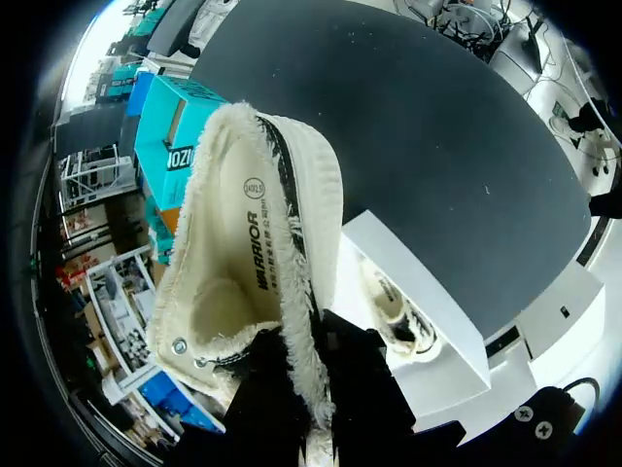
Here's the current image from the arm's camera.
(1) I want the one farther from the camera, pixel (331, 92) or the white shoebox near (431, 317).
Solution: pixel (331, 92)
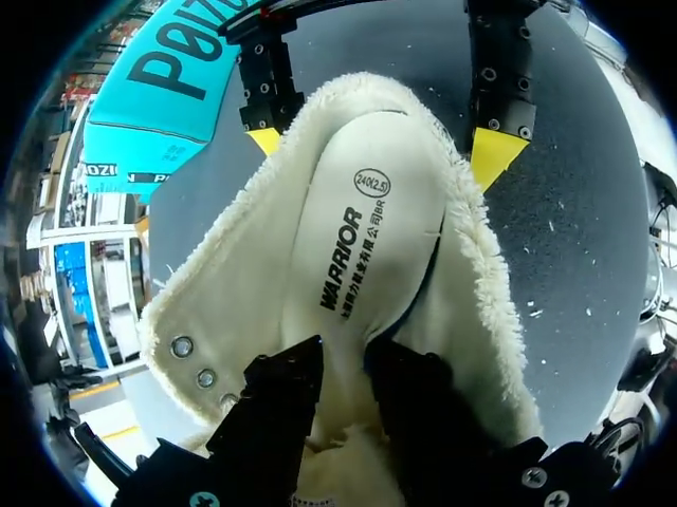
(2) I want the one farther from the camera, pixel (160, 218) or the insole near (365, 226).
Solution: pixel (160, 218)
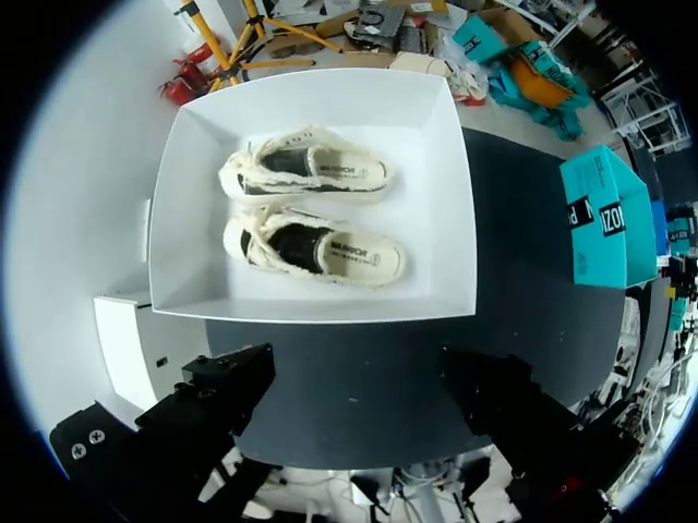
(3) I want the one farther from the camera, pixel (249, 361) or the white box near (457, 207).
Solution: white box near (457, 207)
